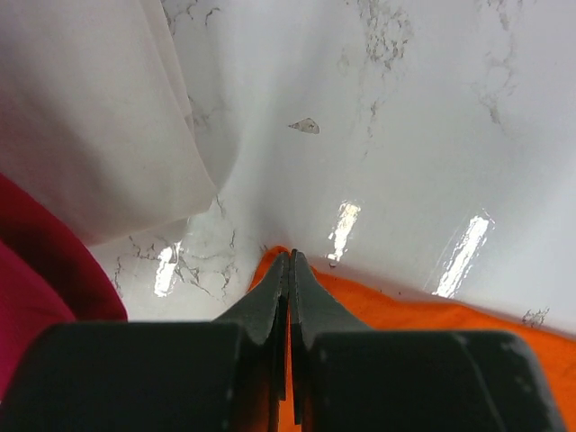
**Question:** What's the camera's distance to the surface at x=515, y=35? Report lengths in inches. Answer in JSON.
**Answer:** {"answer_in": 5.2}

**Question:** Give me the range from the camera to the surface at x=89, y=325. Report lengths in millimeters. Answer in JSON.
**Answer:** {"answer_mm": 34}

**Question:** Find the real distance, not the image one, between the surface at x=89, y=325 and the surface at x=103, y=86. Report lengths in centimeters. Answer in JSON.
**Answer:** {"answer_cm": 7.3}

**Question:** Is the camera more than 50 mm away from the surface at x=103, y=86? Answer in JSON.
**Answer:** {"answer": true}

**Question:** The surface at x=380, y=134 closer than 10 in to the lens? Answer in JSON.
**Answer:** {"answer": true}

